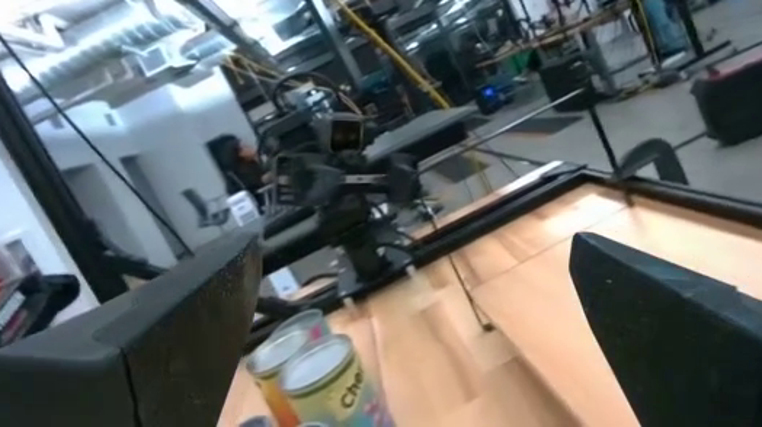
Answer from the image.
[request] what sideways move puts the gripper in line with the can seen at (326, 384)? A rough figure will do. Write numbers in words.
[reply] left fifty-two millimetres
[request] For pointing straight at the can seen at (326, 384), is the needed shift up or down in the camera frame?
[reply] down
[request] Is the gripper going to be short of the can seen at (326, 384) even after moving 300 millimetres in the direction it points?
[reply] nope
